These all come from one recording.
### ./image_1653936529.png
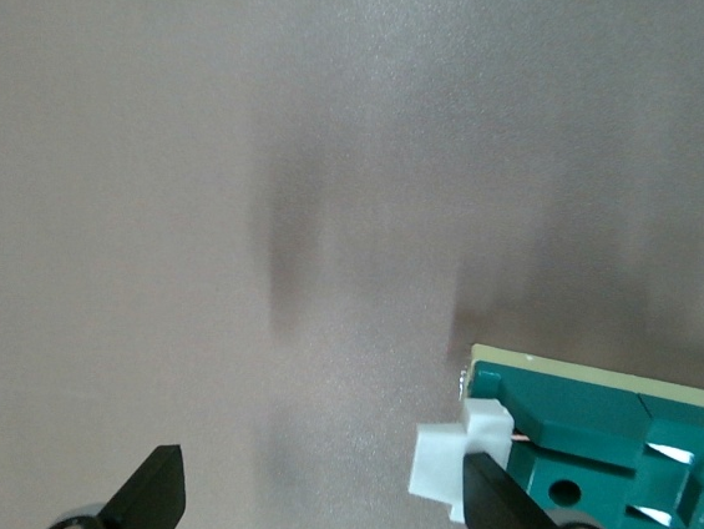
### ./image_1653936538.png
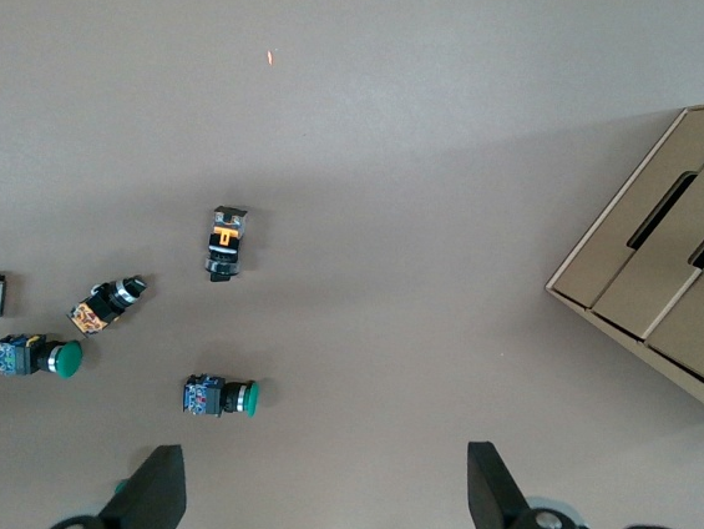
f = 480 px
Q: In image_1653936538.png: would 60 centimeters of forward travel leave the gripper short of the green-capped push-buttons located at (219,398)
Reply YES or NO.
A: NO
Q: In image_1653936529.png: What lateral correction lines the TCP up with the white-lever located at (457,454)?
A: right 4 centimeters
